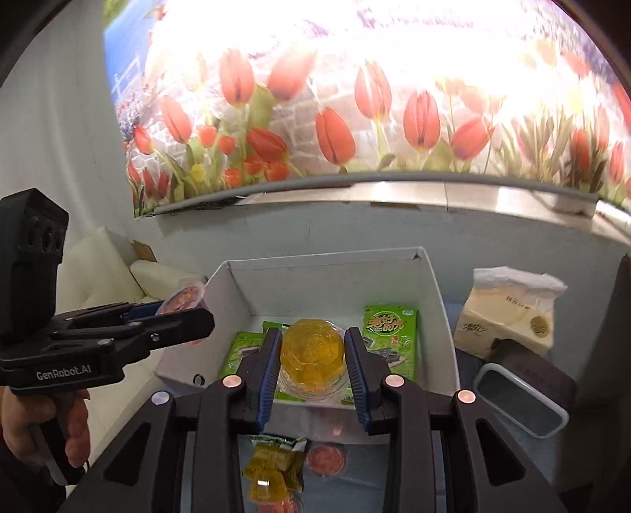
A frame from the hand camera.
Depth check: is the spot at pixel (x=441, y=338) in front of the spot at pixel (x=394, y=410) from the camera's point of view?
No

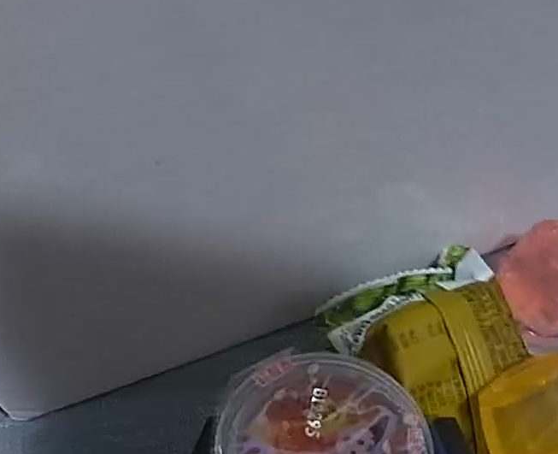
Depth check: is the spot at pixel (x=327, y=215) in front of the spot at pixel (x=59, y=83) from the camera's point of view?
No

